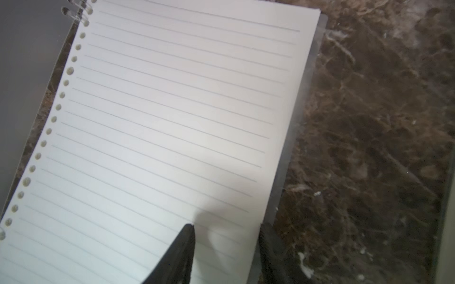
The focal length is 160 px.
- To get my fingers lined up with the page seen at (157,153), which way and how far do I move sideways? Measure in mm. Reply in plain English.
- My estimate is 48 mm to the left.
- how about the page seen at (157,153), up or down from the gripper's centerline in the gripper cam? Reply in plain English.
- In the picture, up.
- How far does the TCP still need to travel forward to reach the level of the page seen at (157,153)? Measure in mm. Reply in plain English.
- Something like 32 mm.
